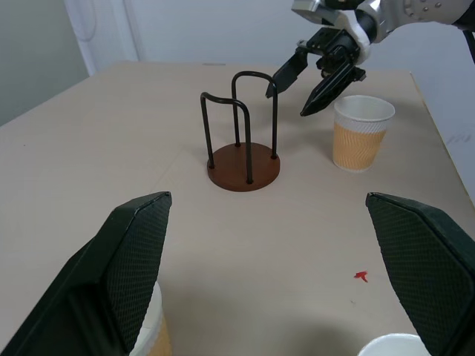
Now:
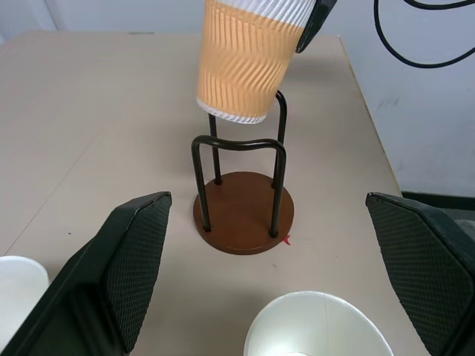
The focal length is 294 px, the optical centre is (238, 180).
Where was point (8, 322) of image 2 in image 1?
hidden
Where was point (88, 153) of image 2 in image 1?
[168, 173]
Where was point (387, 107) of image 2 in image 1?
[458, 144]
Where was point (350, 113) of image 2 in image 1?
[427, 150]
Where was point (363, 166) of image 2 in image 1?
[443, 207]
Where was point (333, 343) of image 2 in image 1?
out of view
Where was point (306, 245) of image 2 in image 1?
[384, 284]
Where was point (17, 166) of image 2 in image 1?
[106, 180]
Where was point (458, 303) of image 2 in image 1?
on the gripper
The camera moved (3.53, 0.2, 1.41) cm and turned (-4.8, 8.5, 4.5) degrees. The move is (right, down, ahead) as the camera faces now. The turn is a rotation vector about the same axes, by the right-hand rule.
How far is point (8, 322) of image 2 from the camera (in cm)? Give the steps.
In image 1: hidden, so can't triangulate
Depth ~ 19.5 cm
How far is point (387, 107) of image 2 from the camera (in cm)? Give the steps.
In image 1: (458, 144)
Lens distortion: small
Corrected for the turn = (458, 144) rotated by (4.8, -8.5, -4.5) degrees = (395, 109)
Disparity in x = 395 - 387 = 8 px, too small to triangulate
Depth ~ 82.8 cm
